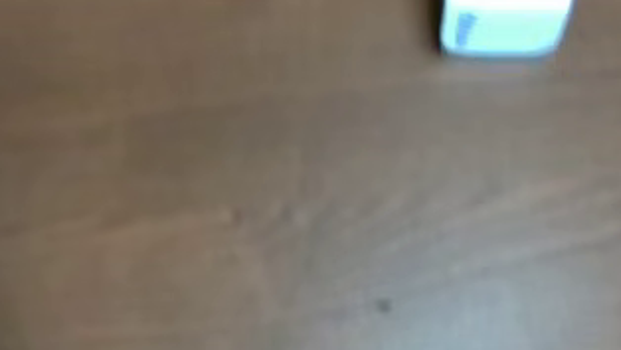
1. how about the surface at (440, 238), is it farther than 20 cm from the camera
yes
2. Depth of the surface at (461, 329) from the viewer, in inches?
15.9 in
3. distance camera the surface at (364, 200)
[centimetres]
44.5 cm
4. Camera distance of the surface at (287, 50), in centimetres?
50.5 cm
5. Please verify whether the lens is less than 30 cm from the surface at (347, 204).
no
